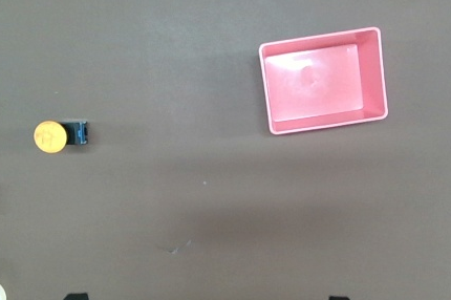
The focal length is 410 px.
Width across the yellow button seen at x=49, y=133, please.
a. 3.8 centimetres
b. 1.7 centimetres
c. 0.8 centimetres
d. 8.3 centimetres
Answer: a
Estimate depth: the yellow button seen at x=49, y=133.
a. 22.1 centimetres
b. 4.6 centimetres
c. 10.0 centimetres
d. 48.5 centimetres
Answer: d
